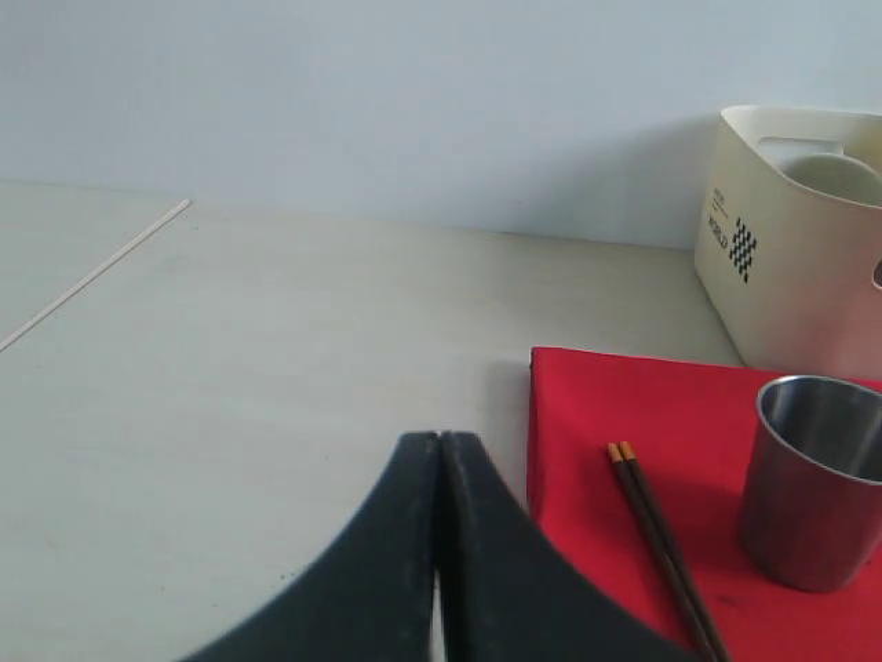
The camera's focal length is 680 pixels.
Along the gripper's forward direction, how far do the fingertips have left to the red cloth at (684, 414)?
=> 284 millimetres
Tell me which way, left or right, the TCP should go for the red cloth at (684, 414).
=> right
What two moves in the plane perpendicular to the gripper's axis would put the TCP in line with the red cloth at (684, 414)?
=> right by 156 millimetres, down by 151 millimetres
